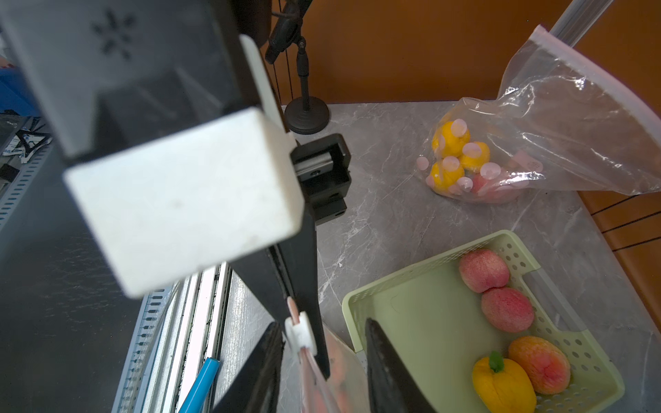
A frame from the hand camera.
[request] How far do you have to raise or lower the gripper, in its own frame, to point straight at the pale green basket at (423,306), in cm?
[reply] Down 23.3 cm
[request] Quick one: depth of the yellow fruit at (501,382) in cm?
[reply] 30.1 cm
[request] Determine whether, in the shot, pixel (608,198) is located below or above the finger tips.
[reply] Above
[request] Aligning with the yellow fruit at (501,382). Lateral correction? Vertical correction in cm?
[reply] Right 23.0 cm and down 24.2 cm
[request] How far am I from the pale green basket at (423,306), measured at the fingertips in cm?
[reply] 35.9 cm
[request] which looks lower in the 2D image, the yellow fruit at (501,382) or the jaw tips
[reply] The yellow fruit at (501,382)
